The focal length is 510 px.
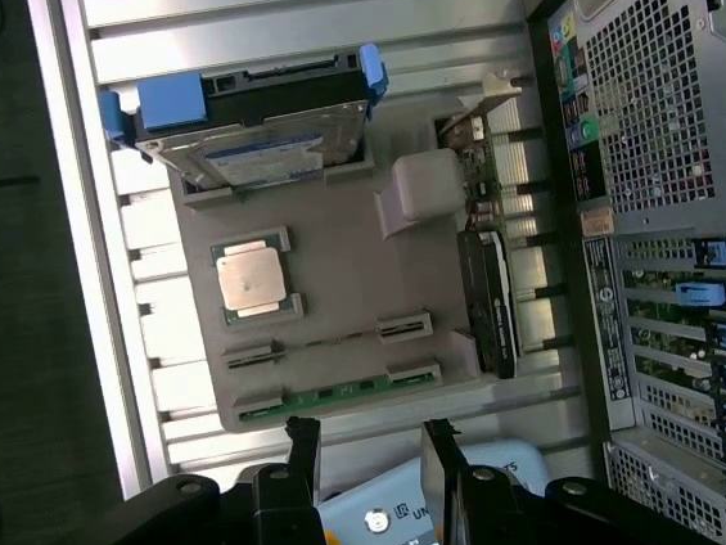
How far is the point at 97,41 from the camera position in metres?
0.357

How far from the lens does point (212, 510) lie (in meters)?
0.094

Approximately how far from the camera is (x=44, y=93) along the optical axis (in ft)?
3.827

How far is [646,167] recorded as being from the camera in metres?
0.290

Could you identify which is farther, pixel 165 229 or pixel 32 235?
pixel 32 235

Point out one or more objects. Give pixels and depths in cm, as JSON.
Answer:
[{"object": "ram", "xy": [341, 395], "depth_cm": 34.8}, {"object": "grey tray", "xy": [341, 284], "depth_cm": 36.5}, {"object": "hard drive", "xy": [256, 144], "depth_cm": 24.5}]

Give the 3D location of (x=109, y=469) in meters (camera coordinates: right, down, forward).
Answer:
(-0.603, 0.470, 1.175)

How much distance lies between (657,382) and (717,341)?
0.097 m

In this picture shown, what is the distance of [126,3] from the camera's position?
1.175ft

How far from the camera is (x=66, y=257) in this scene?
3.839 ft

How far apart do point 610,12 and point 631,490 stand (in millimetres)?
317

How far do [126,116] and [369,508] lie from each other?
0.283 meters

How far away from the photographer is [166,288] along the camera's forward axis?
0.363 metres

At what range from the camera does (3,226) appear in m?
1.162

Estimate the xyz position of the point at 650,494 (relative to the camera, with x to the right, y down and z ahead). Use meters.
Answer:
(0.193, 0.148, 0.338)

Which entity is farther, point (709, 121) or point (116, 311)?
point (116, 311)

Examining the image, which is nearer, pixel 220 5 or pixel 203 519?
pixel 203 519

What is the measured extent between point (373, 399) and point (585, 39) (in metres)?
0.272
